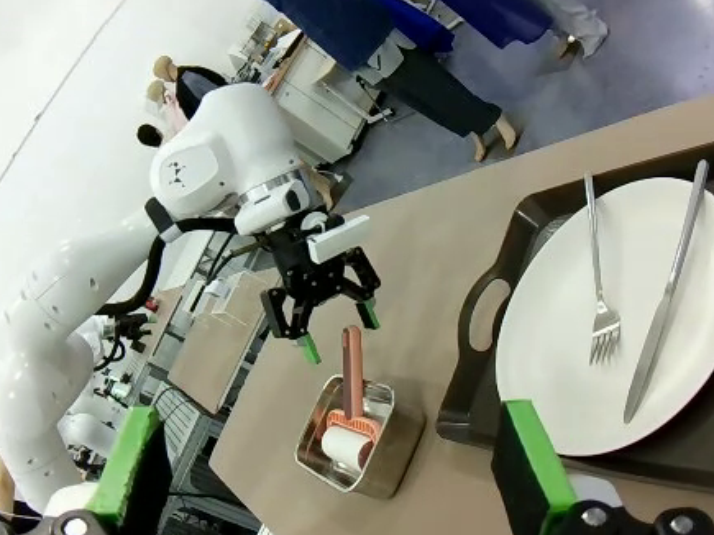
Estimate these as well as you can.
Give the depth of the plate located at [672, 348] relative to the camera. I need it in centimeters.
40.3 centimeters.
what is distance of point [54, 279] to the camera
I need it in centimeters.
64.8 centimeters.
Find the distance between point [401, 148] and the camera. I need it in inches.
150.2 inches.
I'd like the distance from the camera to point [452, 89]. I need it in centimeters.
252.5 centimeters.
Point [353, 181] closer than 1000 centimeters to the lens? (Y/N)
Y.
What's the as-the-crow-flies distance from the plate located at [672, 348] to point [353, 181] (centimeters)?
396.8 centimeters.
